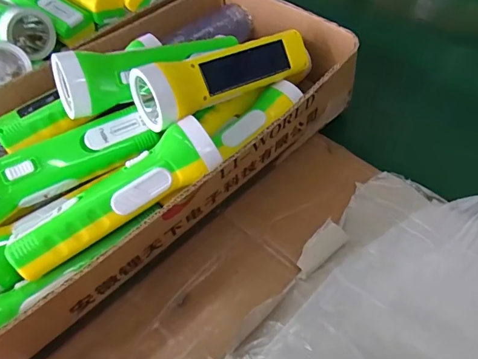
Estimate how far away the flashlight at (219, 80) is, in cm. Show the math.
Edge pixels: (135, 104), (304, 44)
Actual span ≈ 16.1 cm
Span in pixels = √((304 - 135)² + (104 - 44)²) = 179 px
Focal length ≈ 410 px
Depth = focal length × actual span / span in pixels = 410 × 16.1 / 179 = 36.9 cm
